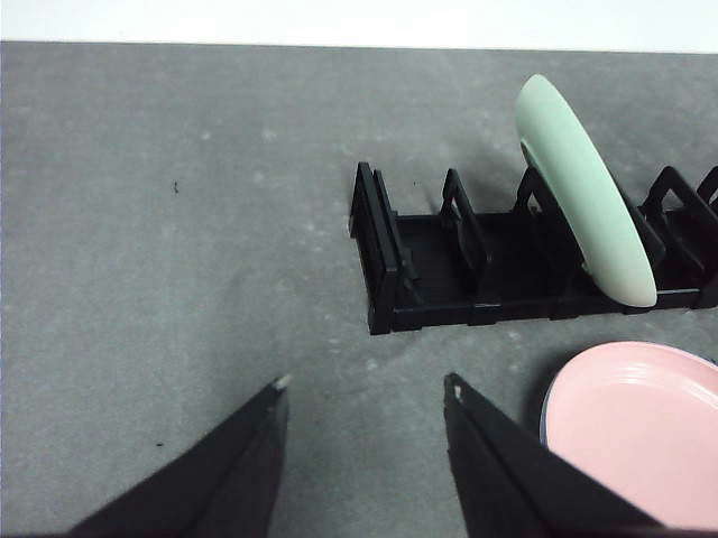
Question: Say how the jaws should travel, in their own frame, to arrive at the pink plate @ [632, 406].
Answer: 19.9cm to the right / 16.2cm down / 22.2cm forward.

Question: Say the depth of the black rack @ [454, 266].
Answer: ~45.2cm.

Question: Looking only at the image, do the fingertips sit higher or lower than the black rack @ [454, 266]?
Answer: Lower.

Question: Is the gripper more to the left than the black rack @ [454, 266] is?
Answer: Yes.

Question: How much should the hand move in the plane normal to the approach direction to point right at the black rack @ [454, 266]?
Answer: 7.7cm to the right / 8.4cm down.

